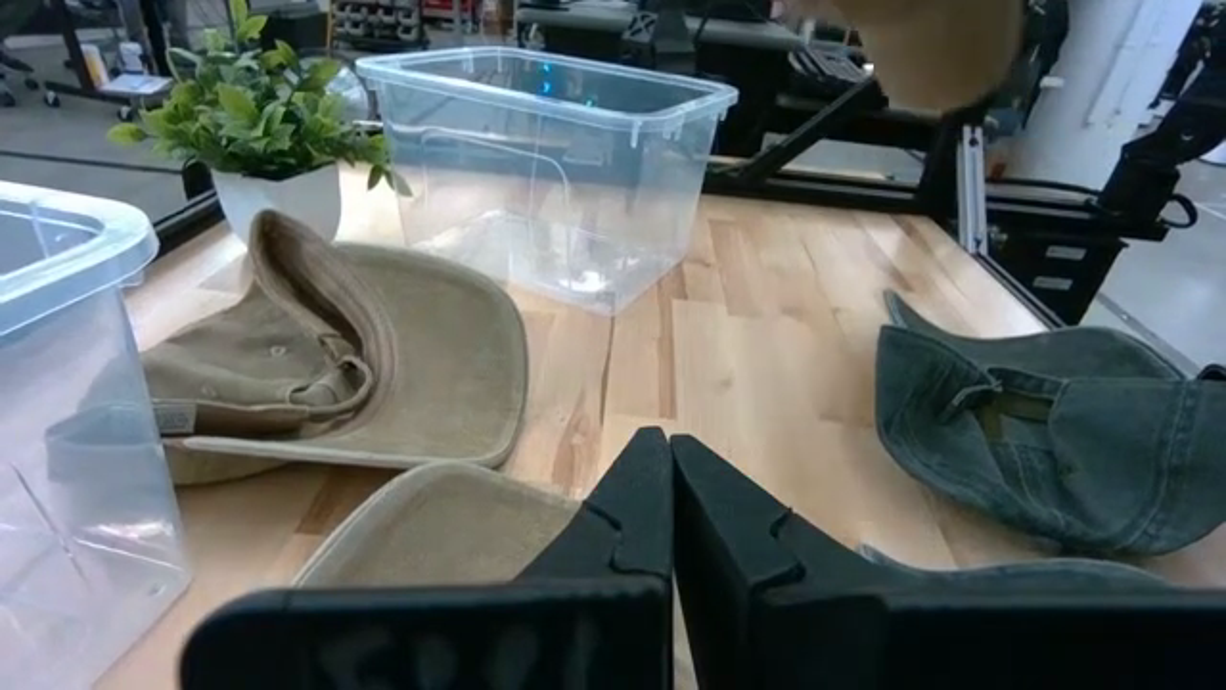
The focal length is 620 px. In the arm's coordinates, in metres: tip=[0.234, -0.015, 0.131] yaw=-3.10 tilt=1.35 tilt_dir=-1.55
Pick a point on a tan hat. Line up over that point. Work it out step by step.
Tan hat: at (359, 365)
Where the gripper would land: below the image
Offset right in the image ≈ -0.153 m
Offset up in the image ≈ 0.221 m
Image right, in the arm's axes = (cos(yaw), sin(yaw)) = (cos(-3.10), sin(-3.10)) = (-0.999, -0.042)
Image up, in the arm's axes = (-sin(yaw), cos(yaw)) = (0.042, -0.999)
Move = offset right · image right + offset up · image up = -0.153 · (-0.999, -0.042) + 0.221 · (0.042, -0.999) = (0.162, -0.214) m
Goal = tip + move = (0.234, -0.015) + (0.162, -0.214) = (0.396, -0.229) m
Distance to move = √(0.162² + (-0.214)²) = 0.268 m
Already lined up (within 0.02 m)? 0.268 ≥ 0.02, so no
